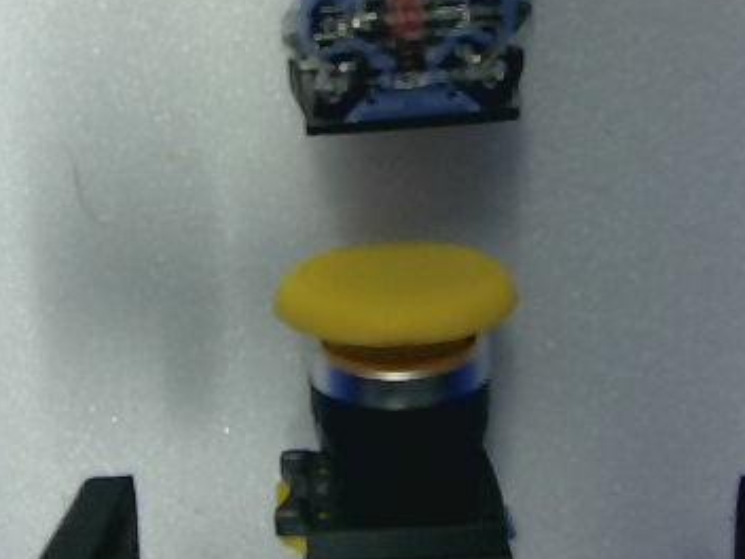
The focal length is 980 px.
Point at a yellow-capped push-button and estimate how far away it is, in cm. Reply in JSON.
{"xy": [390, 293], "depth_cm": 15.4}
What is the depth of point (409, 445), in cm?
15.1
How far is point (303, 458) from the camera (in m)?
0.17
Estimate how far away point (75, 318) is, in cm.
17.8
